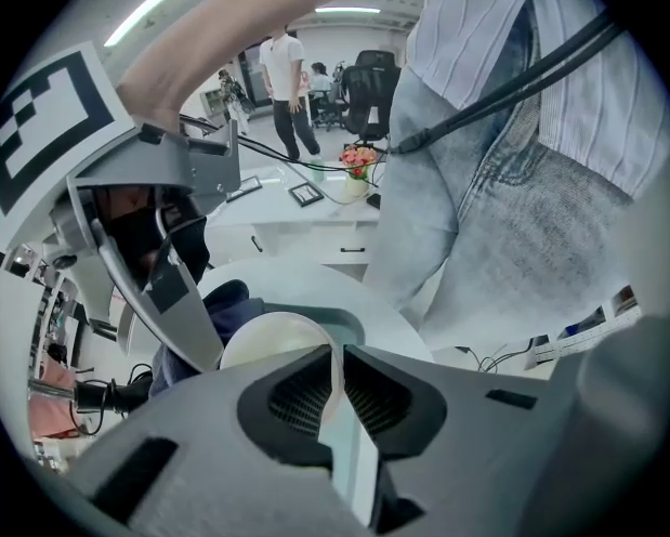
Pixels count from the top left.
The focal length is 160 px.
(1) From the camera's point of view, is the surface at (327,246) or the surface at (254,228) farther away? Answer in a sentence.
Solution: Between the surface at (327,246) and the surface at (254,228), the one that lies farther from the camera is the surface at (327,246).
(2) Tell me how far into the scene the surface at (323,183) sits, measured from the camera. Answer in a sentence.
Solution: The z-distance from the camera to the surface at (323,183) is 757mm.
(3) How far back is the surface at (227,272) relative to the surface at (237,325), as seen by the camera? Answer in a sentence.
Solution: The surface at (227,272) is farther from the camera than the surface at (237,325) by 117mm.
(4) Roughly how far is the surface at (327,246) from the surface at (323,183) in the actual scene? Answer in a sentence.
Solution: The straight-line distance between the surface at (327,246) and the surface at (323,183) is 321mm.
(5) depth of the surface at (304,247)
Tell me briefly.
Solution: The scene depth at the surface at (304,247) is 858mm.
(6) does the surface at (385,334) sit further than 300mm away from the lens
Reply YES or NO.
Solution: NO
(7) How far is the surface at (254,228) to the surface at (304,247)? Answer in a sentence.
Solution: A string stretched from the surface at (254,228) to the surface at (304,247) would measure 269mm.
